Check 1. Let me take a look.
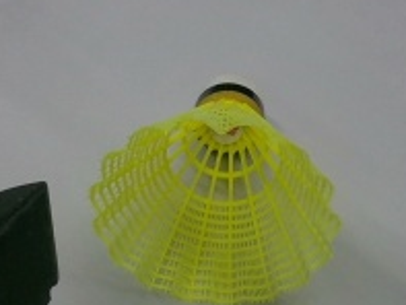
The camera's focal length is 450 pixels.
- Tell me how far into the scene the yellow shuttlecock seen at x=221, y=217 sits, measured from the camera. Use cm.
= 15.2
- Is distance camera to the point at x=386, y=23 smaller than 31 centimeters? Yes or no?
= Yes.
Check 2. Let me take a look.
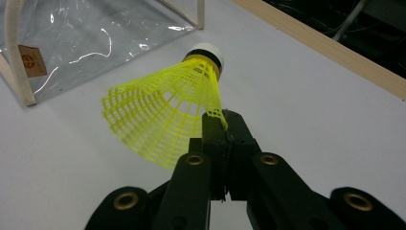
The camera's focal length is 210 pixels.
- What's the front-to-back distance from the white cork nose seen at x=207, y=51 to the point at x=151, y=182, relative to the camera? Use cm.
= 7.8
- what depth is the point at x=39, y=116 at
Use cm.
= 21.0
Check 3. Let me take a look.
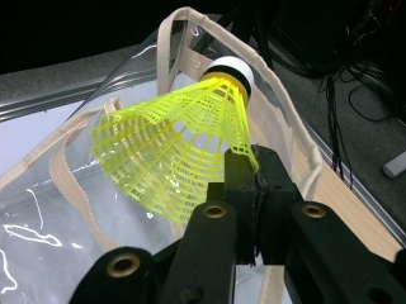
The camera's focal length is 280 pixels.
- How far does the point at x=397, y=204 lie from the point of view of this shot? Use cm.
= 113.2
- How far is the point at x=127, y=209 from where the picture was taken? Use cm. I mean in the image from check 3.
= 33.7
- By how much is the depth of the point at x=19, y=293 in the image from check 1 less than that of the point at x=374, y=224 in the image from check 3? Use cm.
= 31.2
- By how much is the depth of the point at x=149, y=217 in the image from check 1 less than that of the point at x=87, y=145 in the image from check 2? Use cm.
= 5.2
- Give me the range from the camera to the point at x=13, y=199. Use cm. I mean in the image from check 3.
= 31.8
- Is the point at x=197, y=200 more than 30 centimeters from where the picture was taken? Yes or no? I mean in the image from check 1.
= No.
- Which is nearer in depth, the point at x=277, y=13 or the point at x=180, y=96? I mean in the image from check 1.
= point at x=180, y=96
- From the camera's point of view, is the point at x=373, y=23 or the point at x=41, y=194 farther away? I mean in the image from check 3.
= point at x=373, y=23
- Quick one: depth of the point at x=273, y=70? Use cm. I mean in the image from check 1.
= 20.8
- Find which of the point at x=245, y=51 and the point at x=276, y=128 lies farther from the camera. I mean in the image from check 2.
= point at x=245, y=51
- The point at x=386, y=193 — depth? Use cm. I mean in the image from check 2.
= 20.1
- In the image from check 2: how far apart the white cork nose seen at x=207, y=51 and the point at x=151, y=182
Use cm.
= 13.0
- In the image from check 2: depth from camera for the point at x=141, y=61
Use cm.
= 26.9
